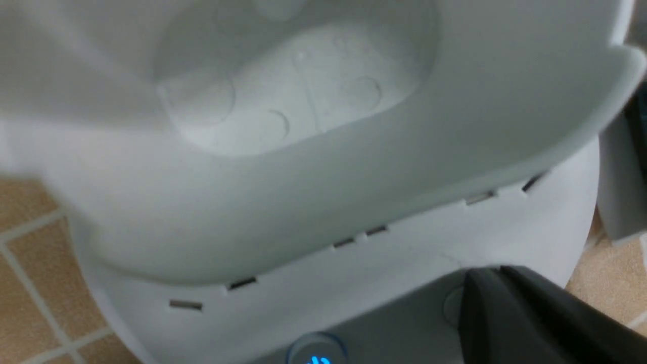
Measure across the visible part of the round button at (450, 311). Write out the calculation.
True size ≈ 1.0 cm
Opposite edges: (449, 325), (454, 288)
Apparent size = √((454 − 449)² + (325 − 288)²) = 37 px
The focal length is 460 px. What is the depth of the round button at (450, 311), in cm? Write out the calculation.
Distance = focal length × true size / apparent size = 460 × 1.0 / 37 = 12.4 cm
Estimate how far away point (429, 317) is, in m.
0.121
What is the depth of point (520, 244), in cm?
11.9
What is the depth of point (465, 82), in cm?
8.5
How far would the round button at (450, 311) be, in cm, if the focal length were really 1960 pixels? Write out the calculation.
Distance = focal length × true size / apparent size = 1960 × 1.0 / 37 = 53.0 cm
